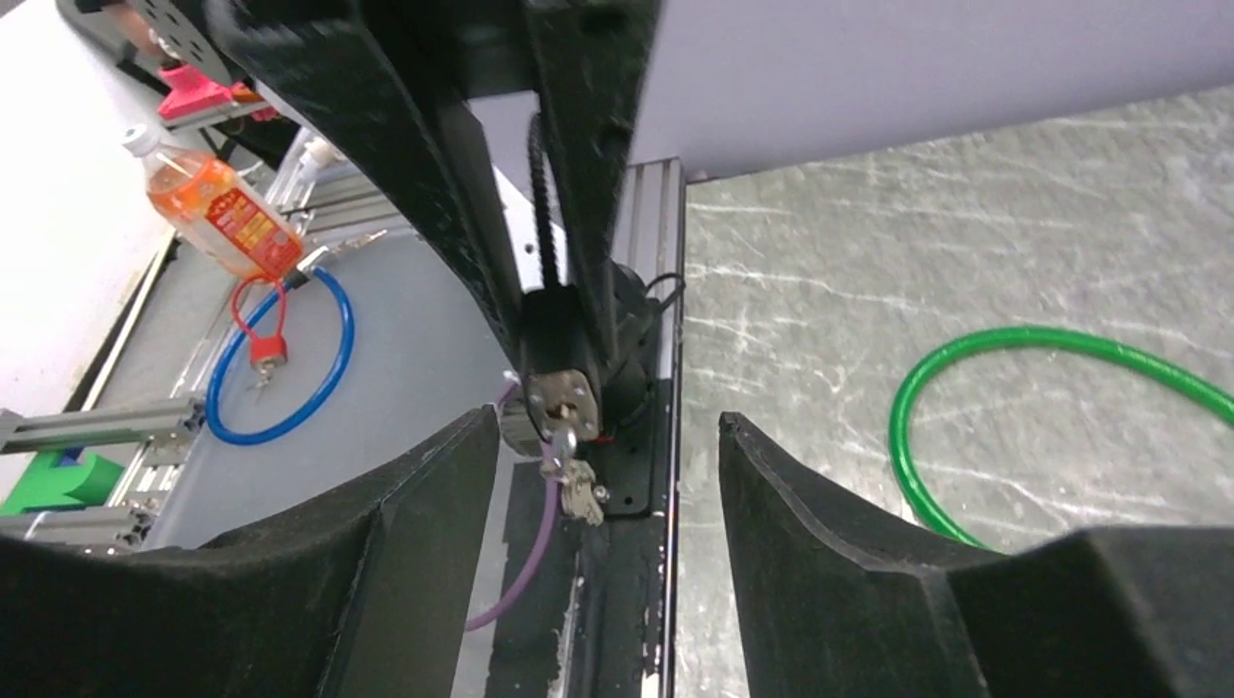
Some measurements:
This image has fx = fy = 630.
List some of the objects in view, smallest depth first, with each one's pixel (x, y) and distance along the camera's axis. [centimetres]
- blue cable loop: [323, 391]; 61.8 cm
- orange drink bottle: [197, 192]; 66.1 cm
- green block: [45, 483]; 66.7 cm

